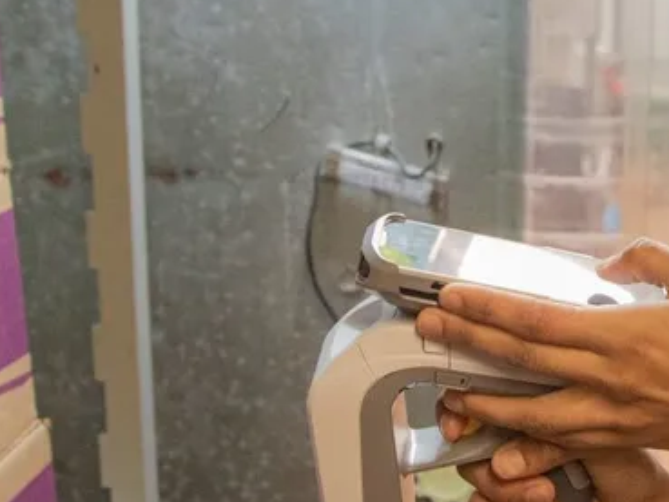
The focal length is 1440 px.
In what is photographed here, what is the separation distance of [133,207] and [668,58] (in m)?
0.61

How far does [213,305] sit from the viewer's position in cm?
170

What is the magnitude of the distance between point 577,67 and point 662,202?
0.18 metres

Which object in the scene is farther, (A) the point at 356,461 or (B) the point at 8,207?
(B) the point at 8,207

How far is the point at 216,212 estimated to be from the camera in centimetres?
168

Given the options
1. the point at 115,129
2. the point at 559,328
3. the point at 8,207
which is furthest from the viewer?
the point at 115,129

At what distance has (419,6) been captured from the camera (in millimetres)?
1599

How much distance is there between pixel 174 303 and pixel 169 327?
0.03 metres

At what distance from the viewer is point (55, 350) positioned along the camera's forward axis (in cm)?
154

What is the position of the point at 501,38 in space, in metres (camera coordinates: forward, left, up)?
(1.59, -0.18, 0.23)

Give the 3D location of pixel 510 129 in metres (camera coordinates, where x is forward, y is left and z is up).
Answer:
(1.60, -0.20, 0.14)

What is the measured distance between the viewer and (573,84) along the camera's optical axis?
5.30 feet

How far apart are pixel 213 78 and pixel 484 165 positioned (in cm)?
31

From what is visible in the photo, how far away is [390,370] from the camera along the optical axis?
2.77 ft

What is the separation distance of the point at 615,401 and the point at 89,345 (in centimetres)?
86

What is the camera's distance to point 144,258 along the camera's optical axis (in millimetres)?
1568

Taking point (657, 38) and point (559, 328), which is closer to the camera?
point (559, 328)

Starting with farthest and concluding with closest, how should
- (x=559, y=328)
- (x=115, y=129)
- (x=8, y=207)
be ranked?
1. (x=115, y=129)
2. (x=8, y=207)
3. (x=559, y=328)

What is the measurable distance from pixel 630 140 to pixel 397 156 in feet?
0.87

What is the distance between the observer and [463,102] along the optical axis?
161 centimetres

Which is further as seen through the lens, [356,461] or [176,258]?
[176,258]

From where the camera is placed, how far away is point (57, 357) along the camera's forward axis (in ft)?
5.07

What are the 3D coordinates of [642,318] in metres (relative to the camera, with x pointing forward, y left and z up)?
(0.75, -0.16, -0.04)
